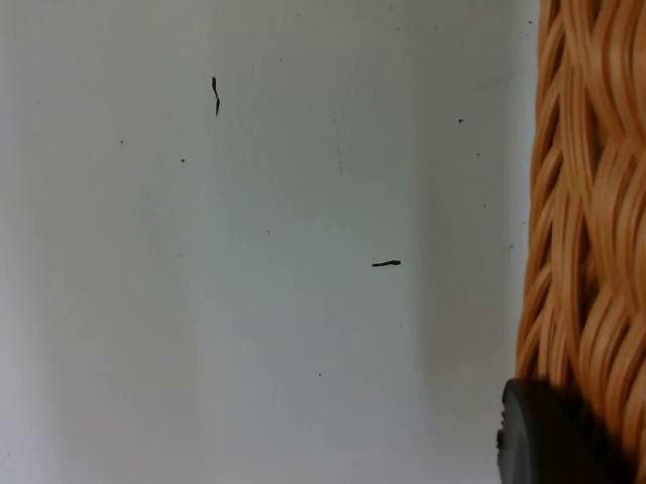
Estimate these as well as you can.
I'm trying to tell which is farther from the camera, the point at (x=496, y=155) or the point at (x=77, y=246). the point at (x=496, y=155)
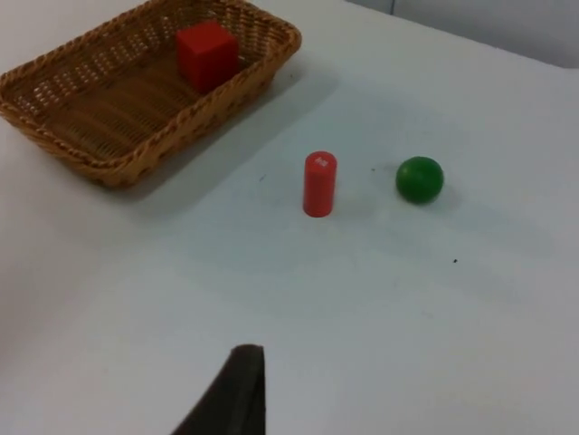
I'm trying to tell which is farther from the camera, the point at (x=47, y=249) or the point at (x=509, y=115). the point at (x=509, y=115)
